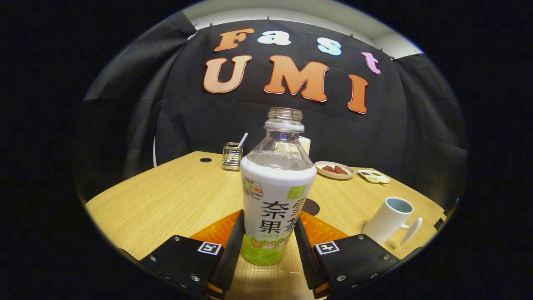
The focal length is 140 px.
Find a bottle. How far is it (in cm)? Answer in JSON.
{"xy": [278, 170], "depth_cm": 8.5}
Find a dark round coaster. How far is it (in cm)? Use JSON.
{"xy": [311, 208], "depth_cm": 29.2}
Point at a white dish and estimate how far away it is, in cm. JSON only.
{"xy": [321, 163], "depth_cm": 63.1}
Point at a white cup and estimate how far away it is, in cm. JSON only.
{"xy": [304, 141], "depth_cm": 42.9}
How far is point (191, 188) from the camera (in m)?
0.317
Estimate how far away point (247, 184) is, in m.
0.095
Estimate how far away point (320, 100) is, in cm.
65.9
